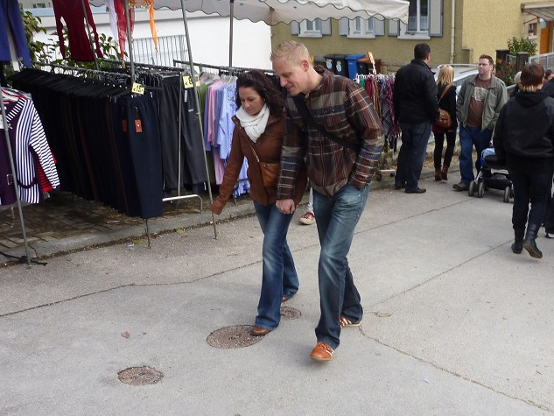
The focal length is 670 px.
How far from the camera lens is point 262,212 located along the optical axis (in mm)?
4911

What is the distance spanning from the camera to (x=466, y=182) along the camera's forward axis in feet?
31.1

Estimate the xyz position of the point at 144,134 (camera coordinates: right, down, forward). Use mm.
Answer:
(-1232, -687, 6315)

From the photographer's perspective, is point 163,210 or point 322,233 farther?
point 163,210

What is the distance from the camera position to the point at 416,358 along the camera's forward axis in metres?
4.49

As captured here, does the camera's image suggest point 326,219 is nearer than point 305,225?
Yes

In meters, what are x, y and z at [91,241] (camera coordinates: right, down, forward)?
(-1.88, 0.34, 6.88)

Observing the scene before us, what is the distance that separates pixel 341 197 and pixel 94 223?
4109 millimetres

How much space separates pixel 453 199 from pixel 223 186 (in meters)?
4.88

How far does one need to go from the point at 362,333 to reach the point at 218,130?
372 centimetres

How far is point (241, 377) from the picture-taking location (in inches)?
168

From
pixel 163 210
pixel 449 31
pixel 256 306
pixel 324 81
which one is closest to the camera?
pixel 324 81

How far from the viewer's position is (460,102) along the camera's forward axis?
9.32 meters

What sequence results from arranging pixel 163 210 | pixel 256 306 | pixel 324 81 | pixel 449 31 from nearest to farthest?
pixel 324 81 < pixel 256 306 < pixel 163 210 < pixel 449 31

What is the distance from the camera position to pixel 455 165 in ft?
36.1

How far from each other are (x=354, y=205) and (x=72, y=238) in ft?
12.1

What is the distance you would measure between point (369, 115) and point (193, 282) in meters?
2.54

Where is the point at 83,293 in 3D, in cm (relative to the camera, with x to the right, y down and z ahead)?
(-160, 71, 565)

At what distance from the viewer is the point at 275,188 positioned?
15.5 ft

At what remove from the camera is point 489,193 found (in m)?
9.26

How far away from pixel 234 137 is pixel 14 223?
12.4ft

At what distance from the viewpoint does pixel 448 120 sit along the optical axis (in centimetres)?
943

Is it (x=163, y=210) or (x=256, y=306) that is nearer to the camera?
(x=256, y=306)
